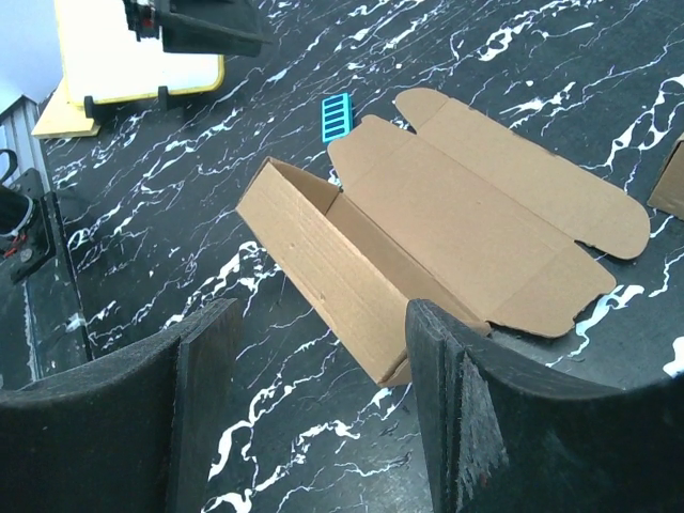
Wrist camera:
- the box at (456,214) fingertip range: 0.23m.
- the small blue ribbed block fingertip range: 0.33m.
